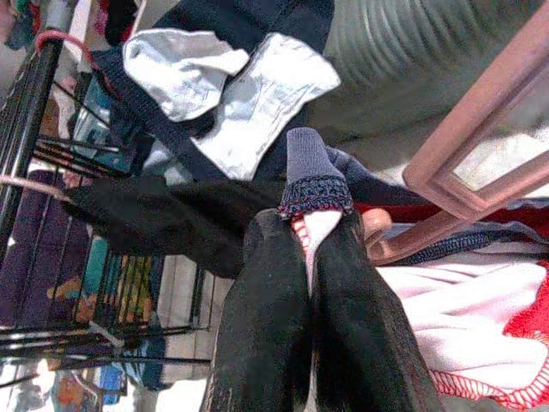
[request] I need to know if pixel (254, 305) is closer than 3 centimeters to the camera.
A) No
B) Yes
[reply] A
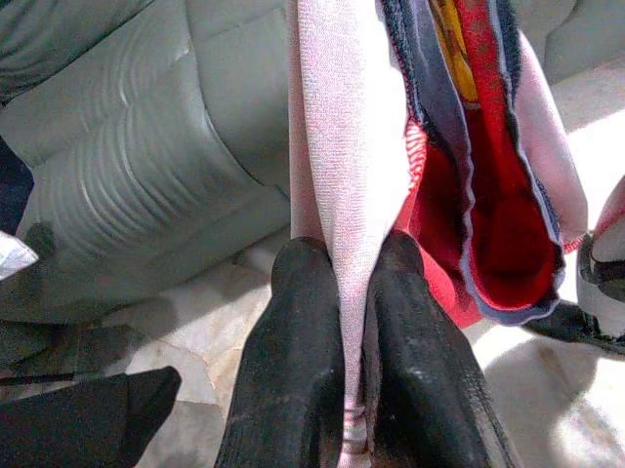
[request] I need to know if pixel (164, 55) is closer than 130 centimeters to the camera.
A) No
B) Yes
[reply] B
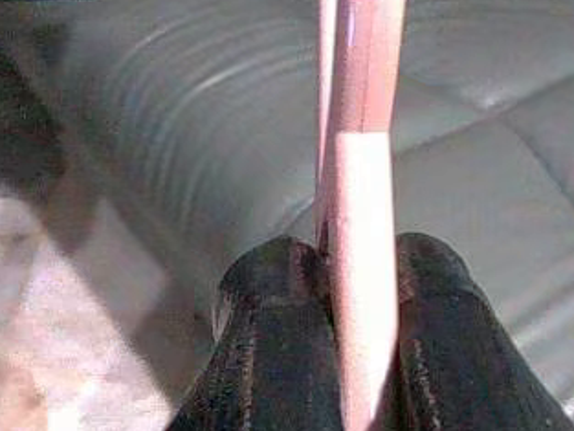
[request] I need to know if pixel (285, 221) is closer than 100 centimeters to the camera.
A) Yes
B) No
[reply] A
